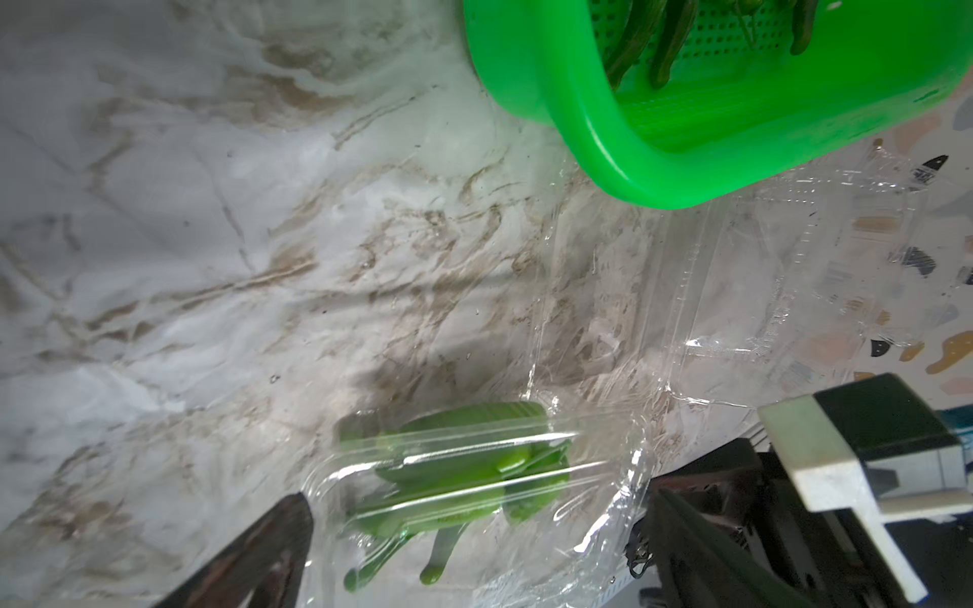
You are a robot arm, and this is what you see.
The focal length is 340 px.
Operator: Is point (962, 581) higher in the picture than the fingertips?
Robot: No.
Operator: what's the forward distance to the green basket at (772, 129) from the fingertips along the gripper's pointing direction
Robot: The gripper's remaining advance to be level with the green basket at (772, 129) is 0.09 meters.
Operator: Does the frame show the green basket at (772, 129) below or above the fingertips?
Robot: The green basket at (772, 129) appears above the fingertips in the frame.
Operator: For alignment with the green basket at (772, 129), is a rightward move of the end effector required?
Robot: Yes
